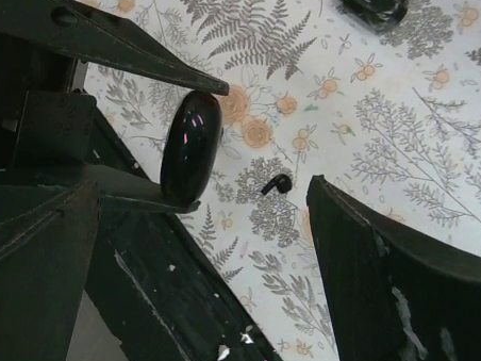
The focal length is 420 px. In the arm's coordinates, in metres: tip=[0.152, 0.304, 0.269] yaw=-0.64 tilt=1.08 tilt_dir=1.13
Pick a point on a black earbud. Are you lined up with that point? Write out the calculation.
Black earbud: at (282, 182)
Where the gripper would land if it went straight down: (300, 200)
Offset right in the image ~ -0.015 m
Offset up in the image ~ 0.015 m
Image right, in the arm's axes = (cos(yaw), sin(yaw)) = (cos(-0.64), sin(-0.64)) = (0.802, -0.597)
Image up, in the arm's axes = (-sin(yaw), cos(yaw)) = (0.597, 0.802)
Move = offset right * image right + offset up * image up = -0.015 * (0.802, -0.597) + 0.015 * (0.597, 0.802) = (-0.003, 0.021) m
Target = tip + move = (0.152, 0.304) + (-0.003, 0.021) = (0.149, 0.325) m
Distance to move = sqrt((-0.003)**2 + 0.021**2) = 0.021 m
Lined up (within 0.02 m)? 0.021 >= 0.02, so no
